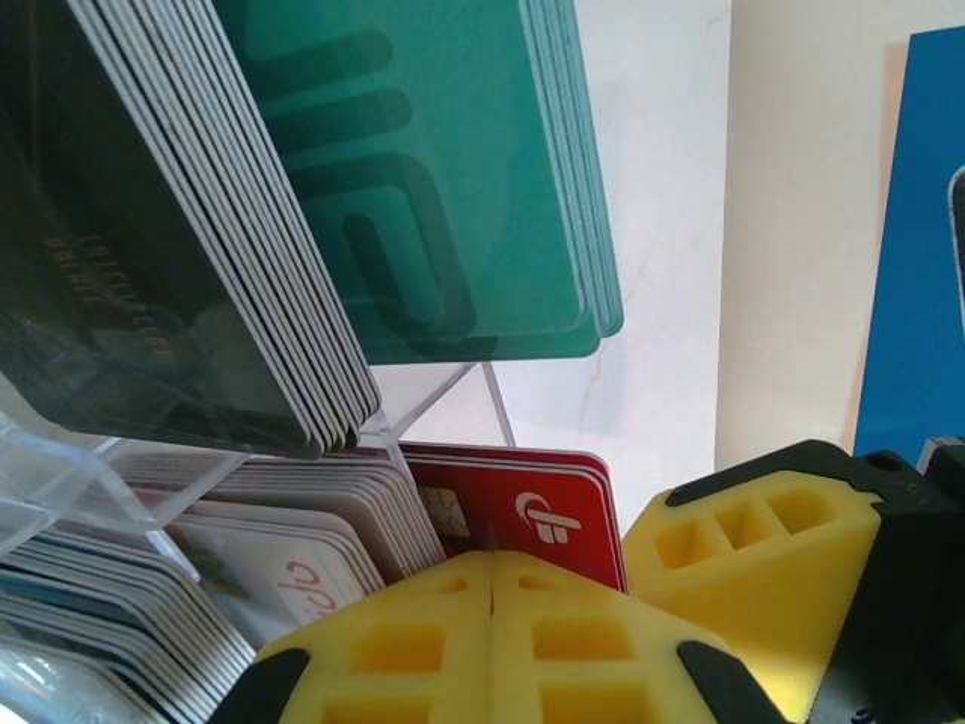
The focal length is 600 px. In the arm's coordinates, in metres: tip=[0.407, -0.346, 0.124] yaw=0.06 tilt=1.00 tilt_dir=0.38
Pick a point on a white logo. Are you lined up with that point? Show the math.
White logo: pixel (526, 506)
Where the gripper would land if lowered straight down: (163, 464)
Error right in the picture ≈ -0.001 m
Error up in the picture ≈ 0.015 m, ignoring height (the point only appears below the landing spot because of the viewpoint)
Picture right, in the arm's axes = (cos(yaw), sin(yaw)) = (cos(0.06), sin(0.06)) = (0.998, 0.060)
Picture up, in the arm's axes = (-sin(yaw), cos(yaw)) = (-0.060, 0.998)
Move = error right × picture right + error up × picture up = -0.001 × (0.998, 0.060) + 0.015 × (-0.060, 0.998) = (-0.002, 0.015) m
Goal = tip + move = (0.407, -0.346) + (-0.002, 0.015) = (0.405, -0.331) m
Length of the move = √((-0.002)² + 0.015²) = 0.015 m
Lined up (within 0.02 m)? 0.015 < 0.02, so yes
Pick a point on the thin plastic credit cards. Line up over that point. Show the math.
Thin plastic credit cards: pixel (439, 181)
Where the gripper would land if lowered straight down: (163, 464)
Error right in the picture ≈ -0.019 m, ignoring height (the point only appears right of the landing spot because of the viewpoint)
Error up in the picture ≈ 0.059 m
Picture right, in the arm's axes = (cos(yaw), sin(yaw)) = (cos(0.06), sin(0.06)) = (0.998, 0.060)
Picture up, in the arm's axes = (-sin(yaw), cos(yaw)) = (-0.060, 0.998)
Move = error right × picture right + error up × picture up = -0.019 × (0.998, 0.060) + 0.059 × (-0.060, 0.998) = (-0.023, 0.058) m
Goal = tip + move = (0.407, -0.346) + (-0.023, 0.058) = (0.384, -0.288) m
Length of the move = √((-0.023)² + 0.058²) = 0.062 m
Lined up before the move (within 0.02 m)? 0.062 ≥ 0.02, so no
